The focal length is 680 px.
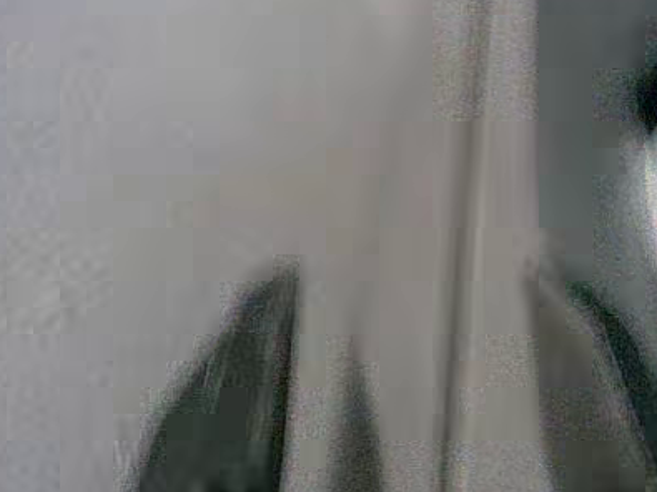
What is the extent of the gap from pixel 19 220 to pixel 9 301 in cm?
1.5

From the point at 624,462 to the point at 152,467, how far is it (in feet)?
0.167

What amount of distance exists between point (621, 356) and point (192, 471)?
51mm

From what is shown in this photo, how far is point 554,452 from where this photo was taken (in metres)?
0.082

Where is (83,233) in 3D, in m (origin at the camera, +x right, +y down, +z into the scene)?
(-0.048, -0.003, 0.132)

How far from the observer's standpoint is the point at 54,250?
0.127 meters

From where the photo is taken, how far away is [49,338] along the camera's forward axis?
0.122 meters

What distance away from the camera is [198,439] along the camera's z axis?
0.076m

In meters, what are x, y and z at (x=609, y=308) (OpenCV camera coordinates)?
(0.037, 0.008, 0.090)

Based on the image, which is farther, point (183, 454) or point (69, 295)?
point (69, 295)

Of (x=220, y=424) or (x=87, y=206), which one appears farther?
(x=87, y=206)

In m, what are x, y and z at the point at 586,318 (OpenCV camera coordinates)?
(0.033, 0.009, 0.087)

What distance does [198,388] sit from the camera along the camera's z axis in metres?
0.083

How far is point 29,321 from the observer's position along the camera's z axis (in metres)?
0.121

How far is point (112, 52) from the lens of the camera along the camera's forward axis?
0.485ft

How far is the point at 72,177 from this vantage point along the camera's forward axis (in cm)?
13.4

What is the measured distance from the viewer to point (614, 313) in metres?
0.090

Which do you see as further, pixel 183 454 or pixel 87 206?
pixel 87 206

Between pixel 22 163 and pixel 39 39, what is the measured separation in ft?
0.091

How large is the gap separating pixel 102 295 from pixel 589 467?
9.1cm
